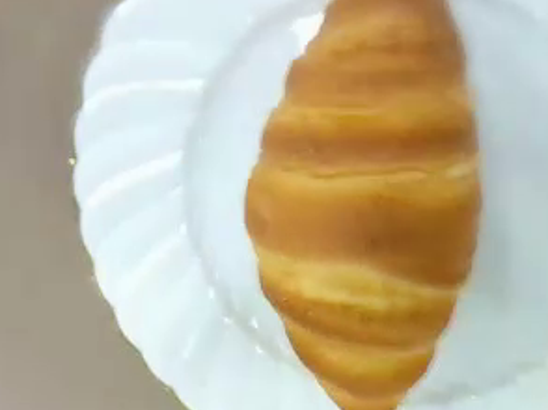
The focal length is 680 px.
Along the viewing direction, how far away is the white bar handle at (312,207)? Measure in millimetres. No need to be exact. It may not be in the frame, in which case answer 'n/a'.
n/a

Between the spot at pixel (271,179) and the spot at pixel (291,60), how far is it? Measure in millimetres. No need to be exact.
Roughly 44 millimetres

